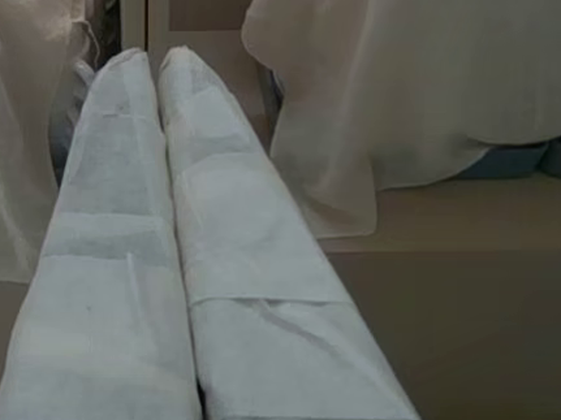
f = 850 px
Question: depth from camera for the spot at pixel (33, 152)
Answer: 78.2 cm

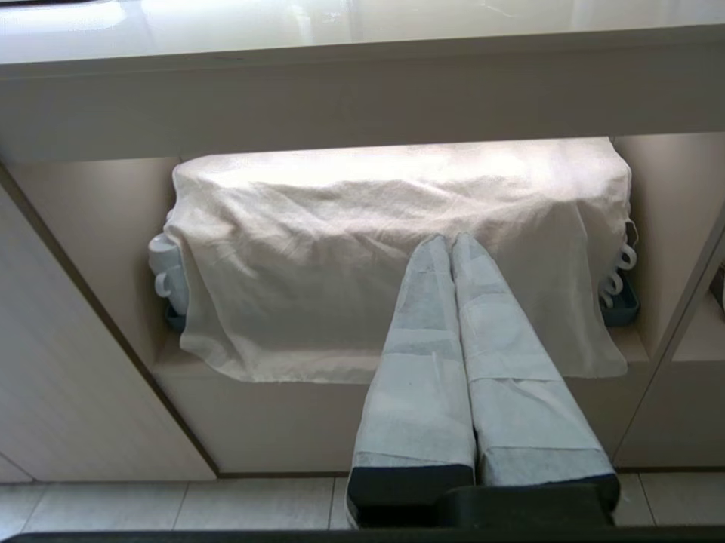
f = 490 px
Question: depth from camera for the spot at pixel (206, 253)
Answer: 81.4 cm

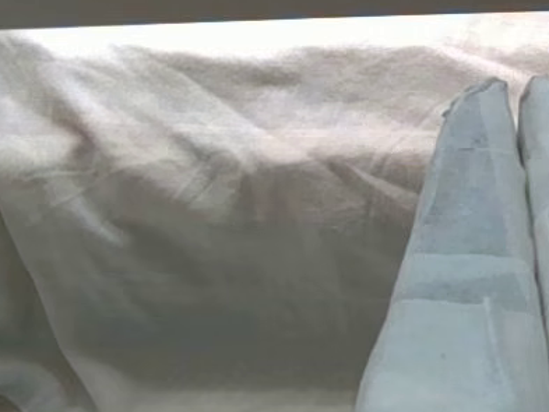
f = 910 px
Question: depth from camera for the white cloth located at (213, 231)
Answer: 73.3 cm

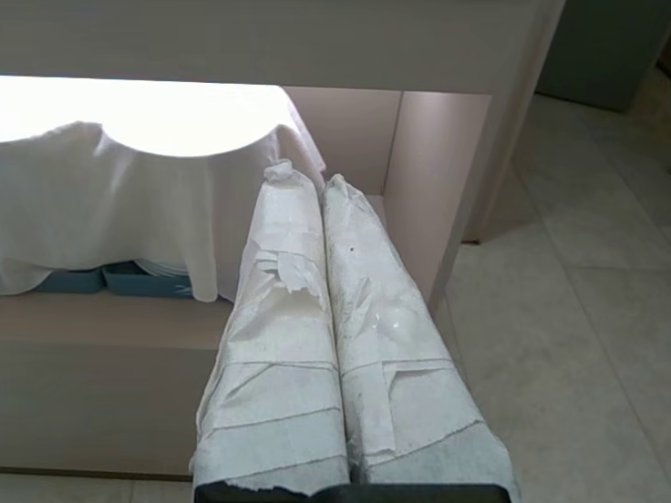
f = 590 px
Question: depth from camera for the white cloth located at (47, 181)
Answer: 72.0 cm

